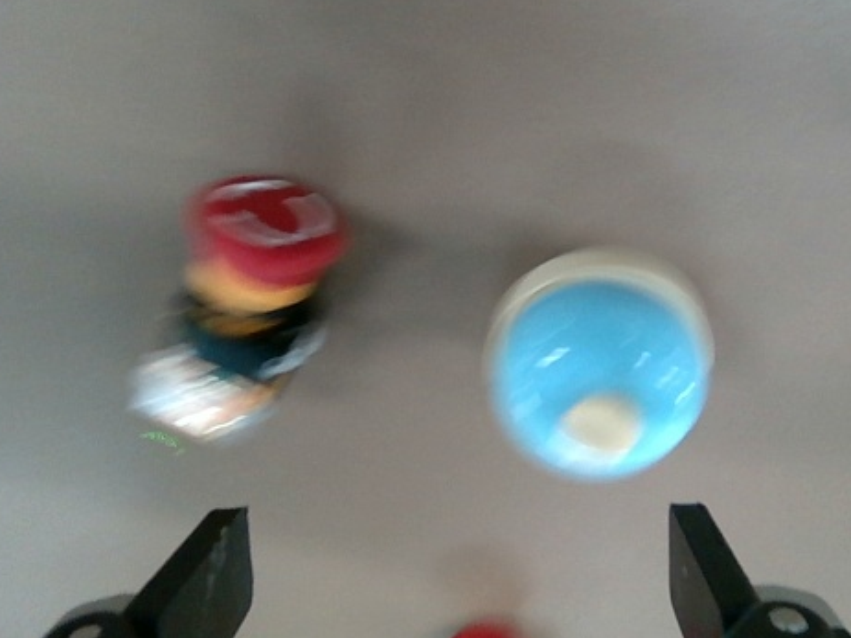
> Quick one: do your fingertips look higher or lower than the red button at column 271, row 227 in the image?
lower
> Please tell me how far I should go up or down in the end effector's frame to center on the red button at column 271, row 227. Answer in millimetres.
65 millimetres up
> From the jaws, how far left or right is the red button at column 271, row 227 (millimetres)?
51 millimetres to the left
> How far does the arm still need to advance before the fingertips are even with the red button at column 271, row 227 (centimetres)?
3.1 centimetres
